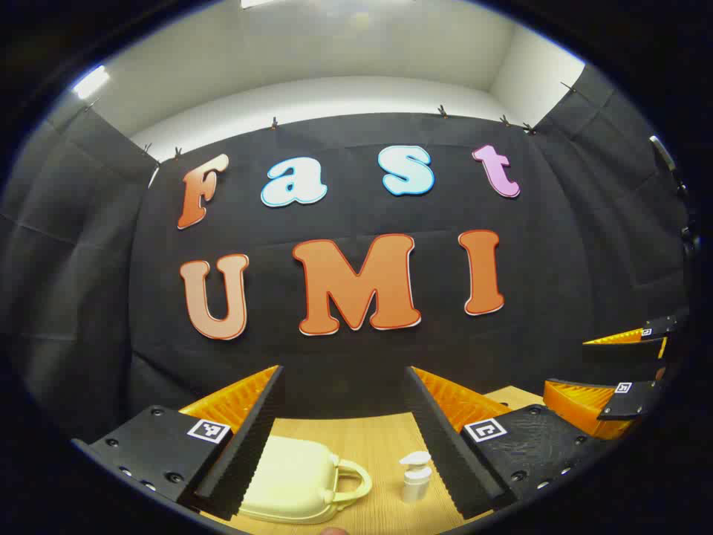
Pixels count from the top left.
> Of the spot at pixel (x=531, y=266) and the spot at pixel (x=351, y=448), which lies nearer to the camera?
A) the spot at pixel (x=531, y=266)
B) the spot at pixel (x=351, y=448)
B) the spot at pixel (x=351, y=448)
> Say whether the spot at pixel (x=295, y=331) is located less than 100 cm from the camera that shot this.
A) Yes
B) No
A) Yes
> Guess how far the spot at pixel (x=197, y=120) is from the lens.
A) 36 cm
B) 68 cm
B) 68 cm
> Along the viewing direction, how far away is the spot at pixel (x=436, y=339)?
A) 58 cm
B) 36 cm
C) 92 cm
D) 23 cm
A) 58 cm
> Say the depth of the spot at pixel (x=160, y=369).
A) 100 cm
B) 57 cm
B) 57 cm
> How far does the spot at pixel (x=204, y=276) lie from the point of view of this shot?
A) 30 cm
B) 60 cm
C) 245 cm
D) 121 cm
B) 60 cm
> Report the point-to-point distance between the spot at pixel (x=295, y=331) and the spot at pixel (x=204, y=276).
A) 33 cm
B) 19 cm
A) 33 cm
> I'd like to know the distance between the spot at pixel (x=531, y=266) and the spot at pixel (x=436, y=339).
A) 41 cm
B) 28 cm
A) 41 cm
